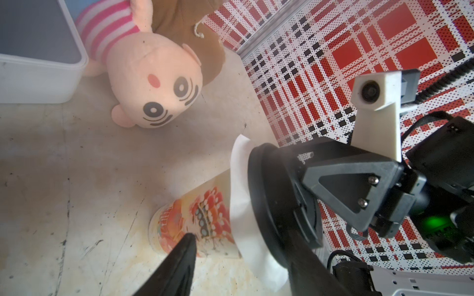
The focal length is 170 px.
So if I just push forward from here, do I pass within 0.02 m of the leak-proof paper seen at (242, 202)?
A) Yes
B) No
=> A)
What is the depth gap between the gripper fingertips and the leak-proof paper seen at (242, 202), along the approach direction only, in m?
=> 0.018 m
